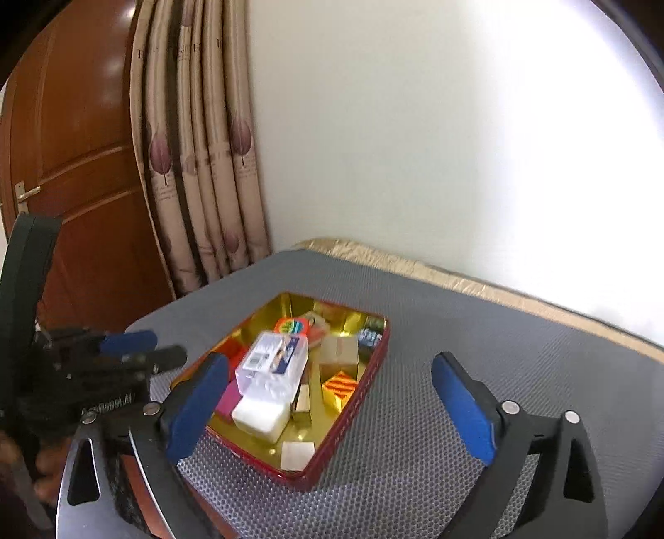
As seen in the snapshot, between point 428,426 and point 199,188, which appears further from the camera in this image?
point 199,188

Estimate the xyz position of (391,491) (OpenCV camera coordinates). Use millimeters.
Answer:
(53, 176, 159)

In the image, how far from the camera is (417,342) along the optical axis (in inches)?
11.53

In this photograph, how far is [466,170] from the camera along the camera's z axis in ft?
1.276

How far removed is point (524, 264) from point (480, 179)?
0.180 metres

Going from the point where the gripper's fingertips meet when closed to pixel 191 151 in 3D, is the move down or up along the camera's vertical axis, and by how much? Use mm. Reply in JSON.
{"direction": "up", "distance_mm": 423}

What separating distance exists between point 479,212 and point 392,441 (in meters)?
0.415

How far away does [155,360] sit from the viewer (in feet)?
0.533

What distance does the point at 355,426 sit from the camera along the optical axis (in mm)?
212

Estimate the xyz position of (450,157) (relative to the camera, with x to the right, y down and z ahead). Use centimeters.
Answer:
(22.7, -23.6, 39.9)

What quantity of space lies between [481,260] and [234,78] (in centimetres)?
81.8

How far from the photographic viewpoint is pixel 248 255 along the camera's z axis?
35.38 inches

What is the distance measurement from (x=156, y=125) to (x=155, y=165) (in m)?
0.122

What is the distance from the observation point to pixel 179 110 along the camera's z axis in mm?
516

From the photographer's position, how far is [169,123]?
0.533m

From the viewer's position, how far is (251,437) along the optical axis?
0.213 m

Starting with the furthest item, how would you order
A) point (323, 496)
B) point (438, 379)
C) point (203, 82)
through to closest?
1. point (203, 82)
2. point (323, 496)
3. point (438, 379)

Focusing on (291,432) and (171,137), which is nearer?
(291,432)

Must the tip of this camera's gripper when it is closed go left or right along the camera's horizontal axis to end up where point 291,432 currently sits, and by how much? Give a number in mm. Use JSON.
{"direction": "left", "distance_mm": 39}

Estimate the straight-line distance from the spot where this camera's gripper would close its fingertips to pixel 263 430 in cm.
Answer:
13.6

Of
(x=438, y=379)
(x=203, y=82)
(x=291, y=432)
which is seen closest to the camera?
(x=438, y=379)

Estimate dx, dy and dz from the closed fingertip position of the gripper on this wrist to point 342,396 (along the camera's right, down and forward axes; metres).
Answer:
(0.012, 0.073, 0.102)

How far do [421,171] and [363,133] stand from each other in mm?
164

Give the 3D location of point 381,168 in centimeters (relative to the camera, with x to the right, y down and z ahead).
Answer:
(11.8, -26.0, 53.0)

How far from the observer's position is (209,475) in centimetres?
16.6

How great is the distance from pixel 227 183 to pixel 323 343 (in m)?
0.668

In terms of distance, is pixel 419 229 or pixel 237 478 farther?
pixel 419 229
